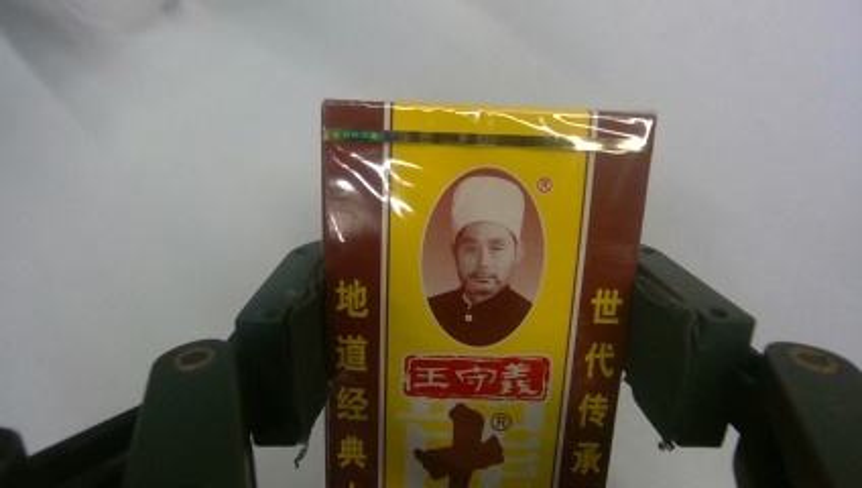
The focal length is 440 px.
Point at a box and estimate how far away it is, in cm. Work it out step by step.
Location: (482, 198)
Edge pixels: (328, 293), (629, 305)
Size in the image = √((629 - 328)² + (305 - 293)²) = 301 px
True size ≈ 5.5 cm
Distance = focal length · true size / size in the image = 440 · 5.5 / 301 = 8.0 cm
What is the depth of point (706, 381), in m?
0.067
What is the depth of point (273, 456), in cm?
13.7
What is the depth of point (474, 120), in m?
0.075
